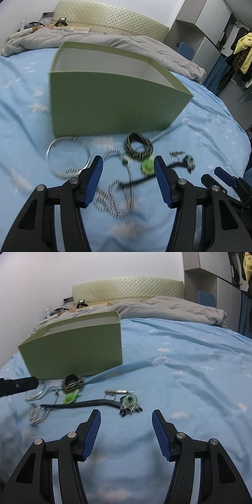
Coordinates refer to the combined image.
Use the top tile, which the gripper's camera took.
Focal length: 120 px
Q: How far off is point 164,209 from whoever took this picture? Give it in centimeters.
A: 13.2
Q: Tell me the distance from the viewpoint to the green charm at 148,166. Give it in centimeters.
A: 17.4
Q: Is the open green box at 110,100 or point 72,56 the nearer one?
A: open green box at 110,100
